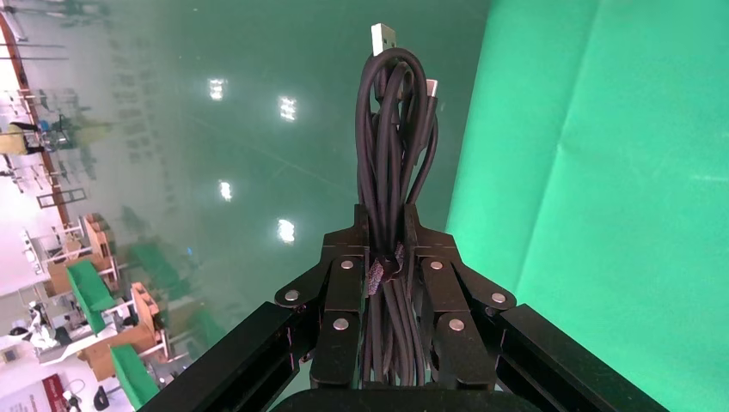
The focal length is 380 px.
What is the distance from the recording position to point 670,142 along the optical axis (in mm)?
335

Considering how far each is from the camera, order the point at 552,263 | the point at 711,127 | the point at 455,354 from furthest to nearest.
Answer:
the point at 552,263, the point at 711,127, the point at 455,354

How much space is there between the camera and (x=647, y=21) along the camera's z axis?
1.063 feet

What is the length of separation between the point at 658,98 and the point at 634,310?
21.5cm

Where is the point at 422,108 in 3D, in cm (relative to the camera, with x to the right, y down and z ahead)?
(2.4, -4.2, 15.5)

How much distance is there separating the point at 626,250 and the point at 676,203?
6.4 cm

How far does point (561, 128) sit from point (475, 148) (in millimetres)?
98

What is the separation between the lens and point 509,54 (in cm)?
40.5

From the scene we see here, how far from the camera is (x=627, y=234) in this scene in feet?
1.236

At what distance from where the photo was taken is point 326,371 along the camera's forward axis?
8.0cm

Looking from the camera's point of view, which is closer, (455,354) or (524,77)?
(455,354)

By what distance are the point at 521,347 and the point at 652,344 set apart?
40.2cm

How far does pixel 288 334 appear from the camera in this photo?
0.100 meters

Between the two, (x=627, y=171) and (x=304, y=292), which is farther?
(x=627, y=171)

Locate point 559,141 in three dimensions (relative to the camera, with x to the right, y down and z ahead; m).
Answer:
(0.206, -0.074, 0.395)

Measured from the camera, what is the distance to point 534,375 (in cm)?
9.3

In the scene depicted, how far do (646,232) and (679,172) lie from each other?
0.064 metres

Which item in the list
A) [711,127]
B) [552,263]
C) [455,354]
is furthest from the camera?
[552,263]

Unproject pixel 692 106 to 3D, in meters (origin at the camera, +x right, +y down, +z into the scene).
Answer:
(0.281, -0.090, 0.319)

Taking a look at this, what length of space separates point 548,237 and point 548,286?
0.061m

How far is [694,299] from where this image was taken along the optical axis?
1.161 ft

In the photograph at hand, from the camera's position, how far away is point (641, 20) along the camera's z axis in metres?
0.326

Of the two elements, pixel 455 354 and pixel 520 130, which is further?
pixel 520 130
